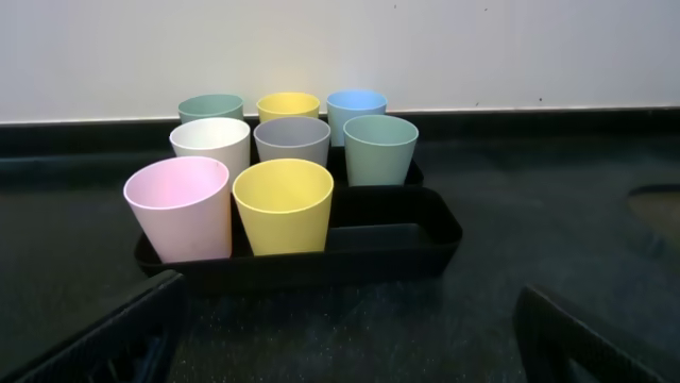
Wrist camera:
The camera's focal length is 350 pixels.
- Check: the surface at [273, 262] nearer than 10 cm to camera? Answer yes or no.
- no
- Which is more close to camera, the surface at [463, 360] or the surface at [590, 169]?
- Closer: the surface at [463, 360]
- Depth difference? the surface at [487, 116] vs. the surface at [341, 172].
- The surface at [487, 116] sits 10.6 cm further back.
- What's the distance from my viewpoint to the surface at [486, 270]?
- Its depth is about 30.9 cm.
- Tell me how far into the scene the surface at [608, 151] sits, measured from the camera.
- The camera is 54.8 cm from the surface at [608, 151].
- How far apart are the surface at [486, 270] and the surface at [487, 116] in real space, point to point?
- They're about 29.9 cm apart.
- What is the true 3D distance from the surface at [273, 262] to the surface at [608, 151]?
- It's about 57.6 cm.
